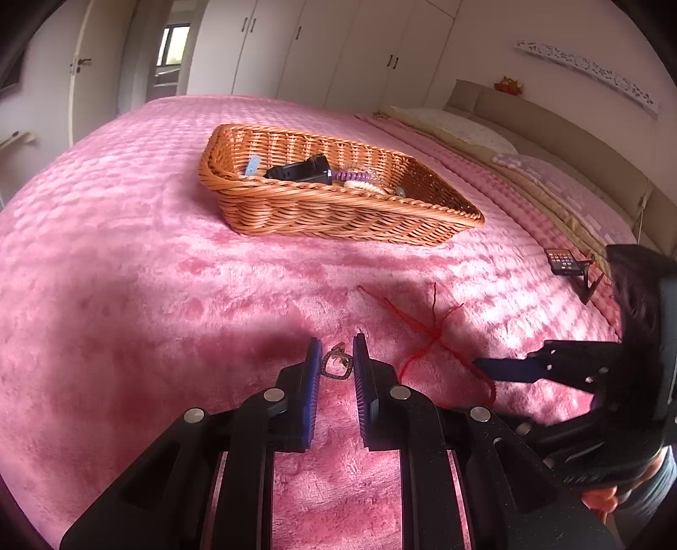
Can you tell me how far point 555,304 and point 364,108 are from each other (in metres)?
2.261

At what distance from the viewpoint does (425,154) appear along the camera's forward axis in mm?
889

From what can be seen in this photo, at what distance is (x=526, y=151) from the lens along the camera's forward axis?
109.1 centimetres

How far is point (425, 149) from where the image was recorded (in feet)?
3.054

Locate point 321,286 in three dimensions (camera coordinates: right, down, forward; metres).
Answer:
(-0.012, 0.005, 0.187)

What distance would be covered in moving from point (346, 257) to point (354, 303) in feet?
0.172

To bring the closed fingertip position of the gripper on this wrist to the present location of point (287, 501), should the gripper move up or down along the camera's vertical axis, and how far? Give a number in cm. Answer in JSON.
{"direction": "down", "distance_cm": 6.0}

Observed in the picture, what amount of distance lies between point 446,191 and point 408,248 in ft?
0.362

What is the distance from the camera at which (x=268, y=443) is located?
6.0 centimetres

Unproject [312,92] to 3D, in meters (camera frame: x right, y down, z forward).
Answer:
(-0.207, -1.517, 1.698)

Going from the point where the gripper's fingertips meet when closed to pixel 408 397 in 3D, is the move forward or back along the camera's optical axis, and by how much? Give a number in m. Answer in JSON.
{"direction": "back", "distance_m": 0.054}

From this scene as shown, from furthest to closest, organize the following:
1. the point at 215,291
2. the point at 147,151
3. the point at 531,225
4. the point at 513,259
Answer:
the point at 531,225
the point at 513,259
the point at 147,151
the point at 215,291

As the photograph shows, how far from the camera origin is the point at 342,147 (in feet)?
1.067

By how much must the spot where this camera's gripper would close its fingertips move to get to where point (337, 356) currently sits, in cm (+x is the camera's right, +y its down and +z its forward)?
(0.0, 0.4, -0.1)

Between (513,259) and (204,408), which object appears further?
(513,259)

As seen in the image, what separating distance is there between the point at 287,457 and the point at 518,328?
9.74 inches

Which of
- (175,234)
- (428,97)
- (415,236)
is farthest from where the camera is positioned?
(428,97)

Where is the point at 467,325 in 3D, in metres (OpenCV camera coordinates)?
(0.111, 0.039, 0.202)

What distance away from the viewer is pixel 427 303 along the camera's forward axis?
8.16 inches

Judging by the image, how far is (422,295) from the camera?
0.701 ft

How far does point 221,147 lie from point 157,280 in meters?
0.147

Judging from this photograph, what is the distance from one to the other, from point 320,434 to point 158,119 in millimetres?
739

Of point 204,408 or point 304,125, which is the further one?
point 304,125

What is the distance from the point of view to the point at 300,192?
0.163m

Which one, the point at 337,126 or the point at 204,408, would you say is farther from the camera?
the point at 337,126

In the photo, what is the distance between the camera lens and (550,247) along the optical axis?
0.536 m

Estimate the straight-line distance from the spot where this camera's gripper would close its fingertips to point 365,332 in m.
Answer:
0.039
